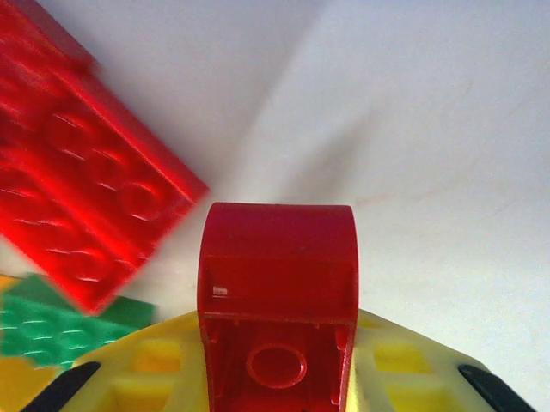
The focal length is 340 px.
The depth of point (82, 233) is 12.5 centimeters.
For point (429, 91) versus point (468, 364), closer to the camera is point (468, 364).
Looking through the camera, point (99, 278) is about 13.0 centimeters away.
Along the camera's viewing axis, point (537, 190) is 12.6 centimeters out.
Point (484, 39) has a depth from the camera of 11.3 centimeters.
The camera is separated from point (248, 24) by 11.9 centimeters.
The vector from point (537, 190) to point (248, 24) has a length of 12.3 centimeters.
